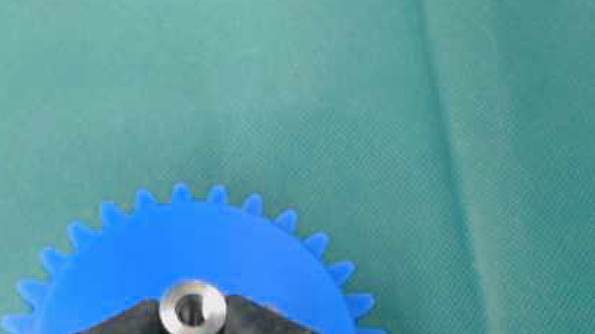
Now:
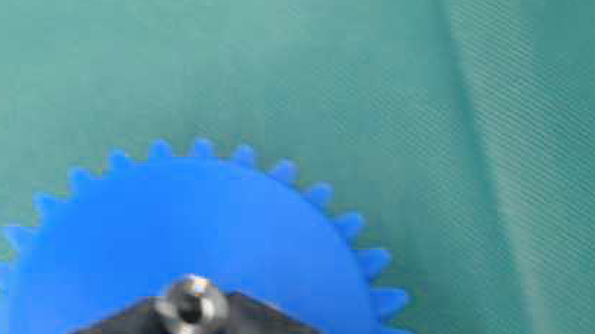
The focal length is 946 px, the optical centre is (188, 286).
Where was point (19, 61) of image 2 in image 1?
[57, 100]
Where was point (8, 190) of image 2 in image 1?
[39, 216]
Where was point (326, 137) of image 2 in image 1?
[326, 190]
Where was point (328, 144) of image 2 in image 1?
[327, 196]
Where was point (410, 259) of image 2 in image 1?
[393, 304]
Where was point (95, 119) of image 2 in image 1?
[121, 158]
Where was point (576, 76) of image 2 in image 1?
[549, 153]
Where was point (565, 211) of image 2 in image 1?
[531, 272]
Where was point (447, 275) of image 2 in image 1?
[424, 320]
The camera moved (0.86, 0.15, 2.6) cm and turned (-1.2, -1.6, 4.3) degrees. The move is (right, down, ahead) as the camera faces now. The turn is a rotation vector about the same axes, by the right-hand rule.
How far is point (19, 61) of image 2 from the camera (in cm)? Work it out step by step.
In image 1: (57, 100)
Lens distortion: small
Without the rotation = (57, 100) rotated by (1.2, 1.6, -4.3) degrees = (69, 89)
Shift in x = 69 − 19 = 50 px
Pixels from centre = 69 − 188 = -119 px
Depth = (focal length × move right − pixels from centre × move ahead) ÷ shift = (946 × 0.86 − (-119) × 2.6) ÷ 50 = (813.56 − (-309.4)) ÷ 50 = 1122.96 ÷ 50 = 22.5 cm
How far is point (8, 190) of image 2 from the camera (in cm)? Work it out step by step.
In image 1: (39, 216)
Lens distortion: small
Without the rotation = (39, 216) rotated by (1.2, 1.6, -4.3) degrees = (60, 207)
Shift in x = 60 − 8 = 52 px
Pixels from centre = 60 − 188 = -128 px
Depth = (focal length × move right − pixels from centre × move ahead) ÷ shift = (946 × 0.86 − (-128) × 2.6) ÷ 52 = (813.56 − (-332.8)) ÷ 52 = 1146.36 ÷ 52 = 22.0 cm
